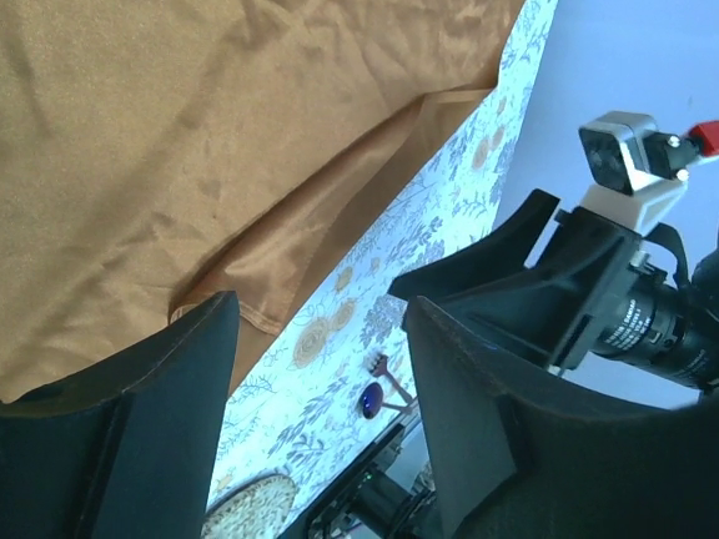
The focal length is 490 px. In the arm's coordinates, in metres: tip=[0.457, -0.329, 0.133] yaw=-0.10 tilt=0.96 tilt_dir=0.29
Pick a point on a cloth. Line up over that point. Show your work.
Cloth: at (175, 120)
Going straight down, the gripper lands at: (118, 205)
Error right in the picture ≈ 0.033 m
Error up in the picture ≈ 0.027 m
Picture right, in the arm's axes = (cos(yaw), sin(yaw)) = (cos(-0.10), sin(-0.10)) = (0.995, -0.100)
Picture up, in the arm's axes = (-sin(yaw), cos(yaw)) = (0.100, 0.995)
Move = error right × picture right + error up × picture up = 0.033 × (0.995, -0.100) + 0.027 × (0.100, 0.995) = (0.036, 0.024) m
New position = tip + move = (0.457, -0.329) + (0.036, 0.024) = (0.493, -0.305) m
Length of the move = √(0.036² + 0.024²) = 0.043 m
Already lined up (within 0.02 m)? 0.043 ≥ 0.02, so no
